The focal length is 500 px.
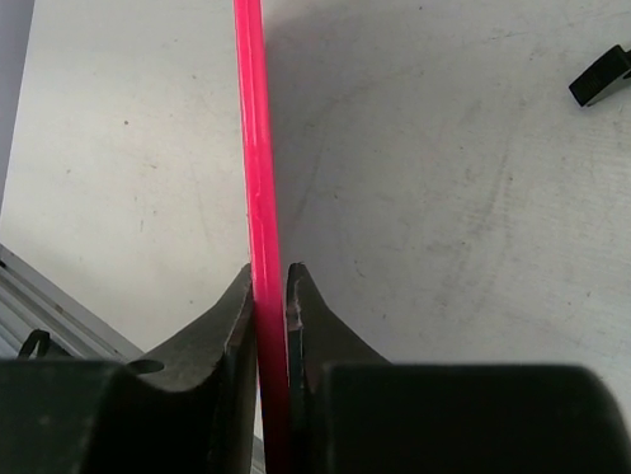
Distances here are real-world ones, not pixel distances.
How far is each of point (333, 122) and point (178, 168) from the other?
0.17m

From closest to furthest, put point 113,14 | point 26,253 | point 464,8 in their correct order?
point 464,8 < point 113,14 < point 26,253

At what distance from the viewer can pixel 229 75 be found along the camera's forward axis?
415 mm

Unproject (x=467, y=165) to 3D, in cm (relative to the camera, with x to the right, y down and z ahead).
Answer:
(9.2, -4.3, 30.1)

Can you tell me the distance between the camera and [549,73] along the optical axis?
0.28m

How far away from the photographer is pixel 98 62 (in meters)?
0.53

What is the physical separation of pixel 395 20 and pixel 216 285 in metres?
0.25

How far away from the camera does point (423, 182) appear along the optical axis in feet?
1.04

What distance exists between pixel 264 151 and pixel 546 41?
0.764ft

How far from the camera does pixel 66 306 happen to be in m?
0.57

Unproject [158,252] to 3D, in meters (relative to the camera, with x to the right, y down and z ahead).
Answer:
(-0.150, 0.014, 0.468)

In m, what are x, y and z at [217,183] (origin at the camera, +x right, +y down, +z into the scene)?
(-0.084, -0.046, 0.423)

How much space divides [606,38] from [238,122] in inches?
10.37

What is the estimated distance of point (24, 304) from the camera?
62.4 centimetres

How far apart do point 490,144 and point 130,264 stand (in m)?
0.36

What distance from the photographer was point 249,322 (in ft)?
0.33

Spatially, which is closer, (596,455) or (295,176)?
(596,455)

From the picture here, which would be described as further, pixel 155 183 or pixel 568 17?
pixel 155 183

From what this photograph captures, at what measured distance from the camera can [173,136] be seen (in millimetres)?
456

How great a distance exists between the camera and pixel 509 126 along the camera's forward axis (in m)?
0.29

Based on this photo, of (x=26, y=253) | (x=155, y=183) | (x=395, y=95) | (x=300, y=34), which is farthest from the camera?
(x=26, y=253)

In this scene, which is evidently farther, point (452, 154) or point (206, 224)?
point (206, 224)
